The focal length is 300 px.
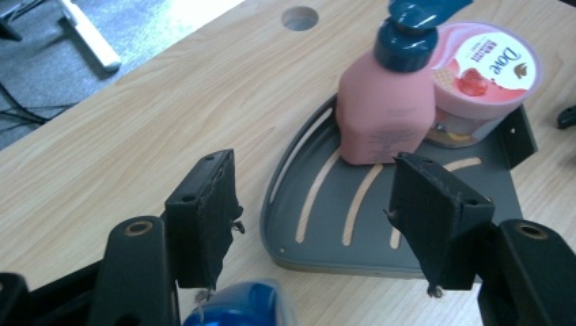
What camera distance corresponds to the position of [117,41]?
133.8 cm

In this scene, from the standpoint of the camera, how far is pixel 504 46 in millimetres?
250

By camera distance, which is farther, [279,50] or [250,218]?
[279,50]

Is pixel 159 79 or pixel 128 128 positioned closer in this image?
pixel 128 128

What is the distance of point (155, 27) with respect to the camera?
1.363 meters

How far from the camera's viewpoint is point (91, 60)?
1.285 metres

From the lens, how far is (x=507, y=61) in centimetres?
24.3

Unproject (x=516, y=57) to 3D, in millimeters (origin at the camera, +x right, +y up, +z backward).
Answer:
(191, 89, -245)

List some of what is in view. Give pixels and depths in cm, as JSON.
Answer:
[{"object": "blue cap", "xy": [242, 306], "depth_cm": 8.4}]

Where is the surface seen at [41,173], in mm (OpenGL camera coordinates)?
(-259, -10, -307)

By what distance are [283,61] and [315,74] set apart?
4.4 cm

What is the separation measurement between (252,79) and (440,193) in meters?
0.302

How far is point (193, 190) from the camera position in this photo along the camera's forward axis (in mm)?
77

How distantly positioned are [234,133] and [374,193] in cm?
15.5

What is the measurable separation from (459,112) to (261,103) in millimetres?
194

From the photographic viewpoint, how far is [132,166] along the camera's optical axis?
304 millimetres

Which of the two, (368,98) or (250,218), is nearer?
(368,98)

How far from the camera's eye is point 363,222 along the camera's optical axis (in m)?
0.261
